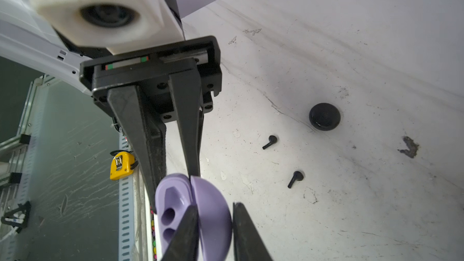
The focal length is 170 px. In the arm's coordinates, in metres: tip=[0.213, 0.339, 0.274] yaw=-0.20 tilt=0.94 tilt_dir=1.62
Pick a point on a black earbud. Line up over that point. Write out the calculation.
Black earbud: at (295, 177)
Going straight down, the gripper lands at: (211, 212)
Error right in the picture ~ 0.072 m
Error up in the picture ~ 0.036 m
Picture right, in the arm's axes = (cos(yaw), sin(yaw)) = (cos(-0.20), sin(-0.20)) = (0.980, -0.199)
Picture up, in the arm's axes = (-sin(yaw), cos(yaw)) = (0.199, 0.980)
Move = error right * picture right + error up * picture up = 0.072 * (0.980, -0.199) + 0.036 * (0.199, 0.980) = (0.078, 0.021) m
New position = tip + move = (0.213, 0.339) + (0.078, 0.021) = (0.291, 0.360) m
Distance to move = sqrt(0.078**2 + 0.021**2) = 0.081 m
Lined up before moving (within 0.02 m)? 0.081 >= 0.02, so no
